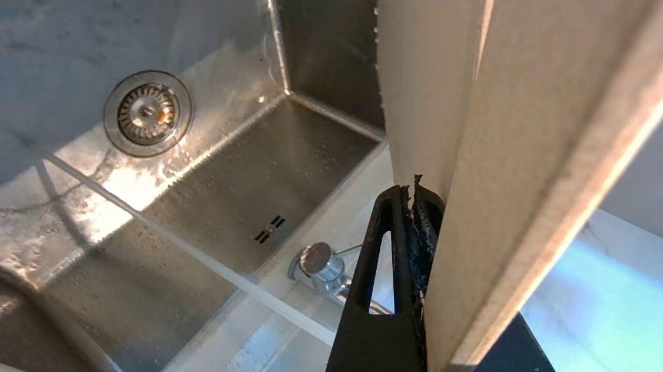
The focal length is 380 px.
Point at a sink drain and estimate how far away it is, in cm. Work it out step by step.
Location: (148, 107)
Endpoints: (105, 127), (190, 99)
Apparent size = sqrt((190 - 105)**2 + (127 - 99)**2) = 89 px
Actual size ~ 11.1 cm
Distance from the camera = focal length * actual size / apparent size = 380 * 11.1 / 89 = 47.4 cm
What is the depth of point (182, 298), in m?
0.474
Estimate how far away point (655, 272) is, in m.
0.636
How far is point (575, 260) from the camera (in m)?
0.647
